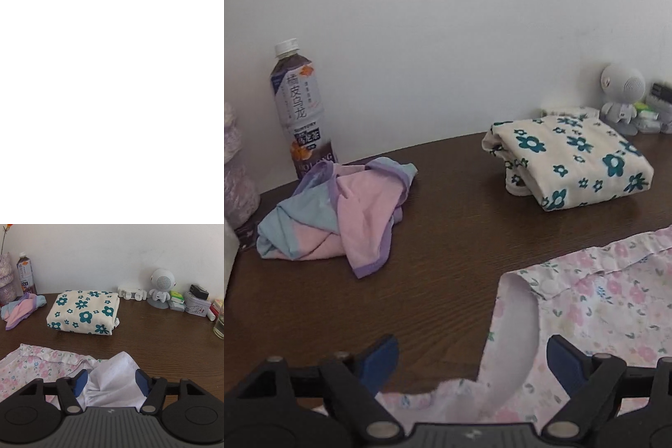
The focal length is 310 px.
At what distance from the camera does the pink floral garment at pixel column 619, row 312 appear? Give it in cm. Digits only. 20.8
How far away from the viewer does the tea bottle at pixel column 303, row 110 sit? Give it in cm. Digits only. 34.0
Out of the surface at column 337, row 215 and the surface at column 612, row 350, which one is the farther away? surface at column 337, row 215
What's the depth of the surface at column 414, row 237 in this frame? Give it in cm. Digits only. 30.3
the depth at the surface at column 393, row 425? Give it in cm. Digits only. 5.7
